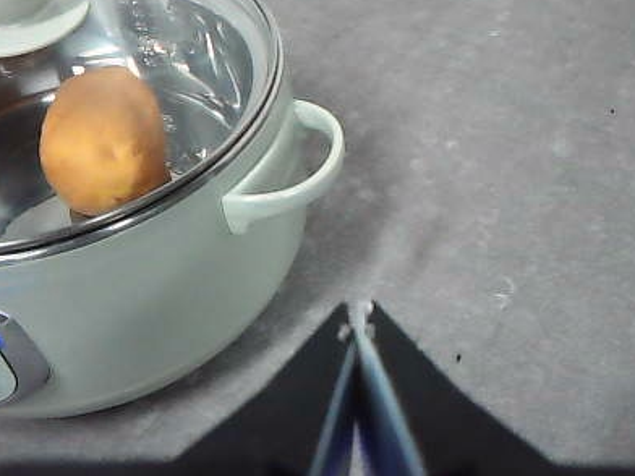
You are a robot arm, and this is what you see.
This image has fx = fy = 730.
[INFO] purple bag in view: No.
[INFO] line length the potato located at (104, 138) to the surface at (562, 437) (mm): 271
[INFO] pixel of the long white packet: Not in view.
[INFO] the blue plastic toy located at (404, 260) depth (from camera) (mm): Not in the image.
